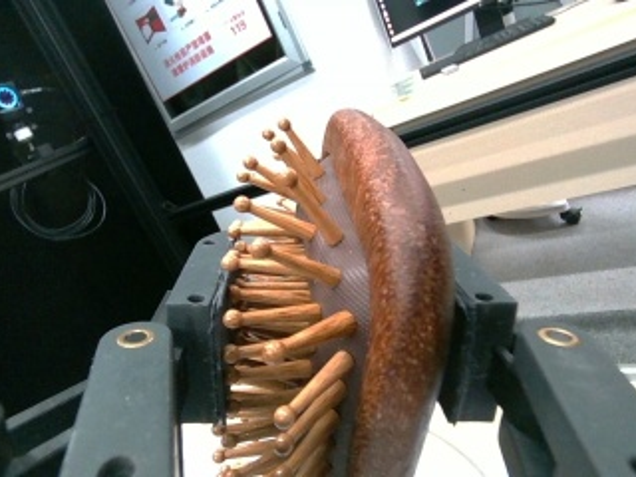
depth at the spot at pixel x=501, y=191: 1.27 metres
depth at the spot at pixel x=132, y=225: 1.41 metres
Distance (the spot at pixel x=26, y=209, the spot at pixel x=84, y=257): 0.21 metres
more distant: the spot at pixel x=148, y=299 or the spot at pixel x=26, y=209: The spot at pixel x=148, y=299
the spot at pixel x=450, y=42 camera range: 1.82 metres
